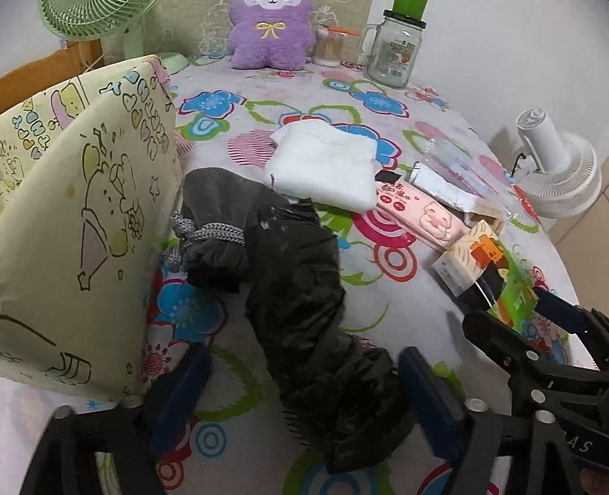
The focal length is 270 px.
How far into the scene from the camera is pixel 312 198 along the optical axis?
16.9cm

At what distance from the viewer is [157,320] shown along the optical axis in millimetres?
120

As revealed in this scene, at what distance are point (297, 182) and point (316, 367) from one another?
0.112 metres

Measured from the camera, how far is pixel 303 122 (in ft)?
0.662

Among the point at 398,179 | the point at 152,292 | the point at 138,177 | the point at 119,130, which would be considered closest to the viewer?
the point at 119,130

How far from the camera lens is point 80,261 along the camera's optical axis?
6.0 cm

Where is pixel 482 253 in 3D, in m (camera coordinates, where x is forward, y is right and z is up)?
(0.138, 0.105, -0.001)

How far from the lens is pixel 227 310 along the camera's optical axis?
5.10 inches

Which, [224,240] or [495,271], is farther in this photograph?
[495,271]

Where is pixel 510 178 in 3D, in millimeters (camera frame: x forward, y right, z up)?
(283, 275, 100)

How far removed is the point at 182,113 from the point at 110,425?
0.290 metres

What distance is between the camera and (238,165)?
0.199 metres

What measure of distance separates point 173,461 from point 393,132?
1.089 ft

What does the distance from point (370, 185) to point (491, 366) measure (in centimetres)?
13.9

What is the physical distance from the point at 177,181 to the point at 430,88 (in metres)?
0.542

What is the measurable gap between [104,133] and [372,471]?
0.568ft

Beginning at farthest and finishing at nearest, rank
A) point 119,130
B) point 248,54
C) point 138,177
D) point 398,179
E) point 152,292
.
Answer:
point 248,54 → point 398,179 → point 152,292 → point 138,177 → point 119,130

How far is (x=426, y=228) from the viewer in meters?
0.175

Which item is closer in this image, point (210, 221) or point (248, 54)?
point (210, 221)

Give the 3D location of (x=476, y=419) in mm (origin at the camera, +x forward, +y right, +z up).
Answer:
(57, 51, -49)

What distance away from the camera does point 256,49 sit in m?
0.337

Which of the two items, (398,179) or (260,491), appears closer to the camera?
(260,491)

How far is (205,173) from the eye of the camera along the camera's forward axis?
122 mm
